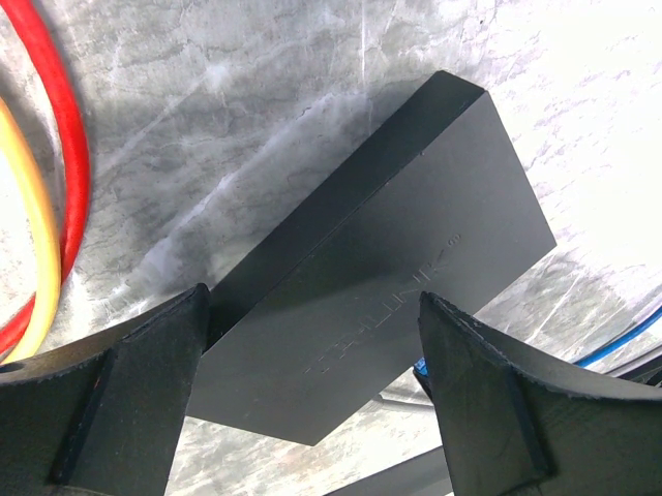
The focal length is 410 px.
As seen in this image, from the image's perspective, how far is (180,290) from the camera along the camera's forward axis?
0.154 metres

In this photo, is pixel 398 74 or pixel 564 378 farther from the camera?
pixel 398 74

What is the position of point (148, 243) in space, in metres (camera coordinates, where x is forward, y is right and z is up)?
(0.138, -0.062, 0.002)

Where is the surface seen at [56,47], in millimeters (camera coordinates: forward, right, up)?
(98, -67, 50)

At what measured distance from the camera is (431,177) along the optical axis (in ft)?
0.421

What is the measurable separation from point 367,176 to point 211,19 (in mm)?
63

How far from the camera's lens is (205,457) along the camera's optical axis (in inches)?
8.92

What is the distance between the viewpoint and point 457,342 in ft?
0.343

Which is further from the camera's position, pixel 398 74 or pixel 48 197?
pixel 398 74

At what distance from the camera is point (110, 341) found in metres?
0.092

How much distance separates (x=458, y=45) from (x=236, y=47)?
0.076 metres

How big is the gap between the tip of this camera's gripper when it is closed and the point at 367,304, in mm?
21

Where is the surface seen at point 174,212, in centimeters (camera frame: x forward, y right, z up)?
(13.5, -5.2, 1.3)

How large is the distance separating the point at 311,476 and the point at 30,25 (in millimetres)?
302

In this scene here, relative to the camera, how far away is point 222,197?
5.45 inches

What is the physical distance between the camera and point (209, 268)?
153 millimetres

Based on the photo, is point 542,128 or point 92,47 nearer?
point 92,47

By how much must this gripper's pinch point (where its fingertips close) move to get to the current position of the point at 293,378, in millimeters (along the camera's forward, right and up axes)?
(17, -9, -35)

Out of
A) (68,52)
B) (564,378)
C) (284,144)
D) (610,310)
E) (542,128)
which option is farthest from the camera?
(610,310)

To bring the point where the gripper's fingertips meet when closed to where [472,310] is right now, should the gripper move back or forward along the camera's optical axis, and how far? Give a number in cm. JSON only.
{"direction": "forward", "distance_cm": 3.6}

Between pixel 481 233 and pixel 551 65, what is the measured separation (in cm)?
7.2

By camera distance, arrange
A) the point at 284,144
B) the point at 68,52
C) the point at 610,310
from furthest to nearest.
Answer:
the point at 610,310 → the point at 284,144 → the point at 68,52

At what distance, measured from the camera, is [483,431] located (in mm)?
88

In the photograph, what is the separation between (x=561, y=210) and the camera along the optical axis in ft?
0.703

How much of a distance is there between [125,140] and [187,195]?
2.5 cm

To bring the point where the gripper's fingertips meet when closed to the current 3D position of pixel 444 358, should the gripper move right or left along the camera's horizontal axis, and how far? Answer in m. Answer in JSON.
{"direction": "right", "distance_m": 0.039}
